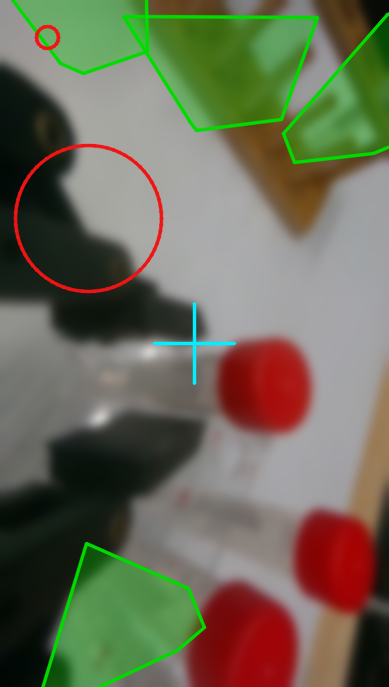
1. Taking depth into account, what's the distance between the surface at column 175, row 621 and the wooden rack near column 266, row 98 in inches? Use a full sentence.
A straight line from the surface at column 175, row 621 to the wooden rack near column 266, row 98 would be 10.9 inches long.
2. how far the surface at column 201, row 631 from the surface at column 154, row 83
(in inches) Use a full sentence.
The 3D distance between the surface at column 201, row 631 and the surface at column 154, row 83 comes to 10.7 inches.
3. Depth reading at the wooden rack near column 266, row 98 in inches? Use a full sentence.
Seen from the camera, the wooden rack near column 266, row 98 lies at a depth of 9.1 inches.
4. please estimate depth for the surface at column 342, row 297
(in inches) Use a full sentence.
The camera is separated from the surface at column 342, row 297 by 13.3 inches.
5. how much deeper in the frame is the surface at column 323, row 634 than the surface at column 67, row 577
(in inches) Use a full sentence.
Along the optical axis, the surface at column 323, row 634 lies beyond the surface at column 67, row 577 by 9.6 inches.
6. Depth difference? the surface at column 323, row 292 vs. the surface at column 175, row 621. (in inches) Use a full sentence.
The depth gap between the surface at column 175, row 621 and the farther surface at column 323, row 292 is 9.6 inches.
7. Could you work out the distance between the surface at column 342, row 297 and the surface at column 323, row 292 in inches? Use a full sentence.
The vector from the surface at column 342, row 297 to the surface at column 323, row 292 has a length of 1.3 inches.
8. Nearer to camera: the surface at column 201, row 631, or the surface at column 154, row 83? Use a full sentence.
Of the surface at column 201, row 631 and the surface at column 154, row 83, the one in front from the camera's view is the surface at column 201, row 631.
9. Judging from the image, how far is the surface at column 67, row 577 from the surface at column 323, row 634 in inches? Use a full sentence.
distance from the surface at column 67, row 577 to the surface at column 323, row 634 is roughly 13.7 inches
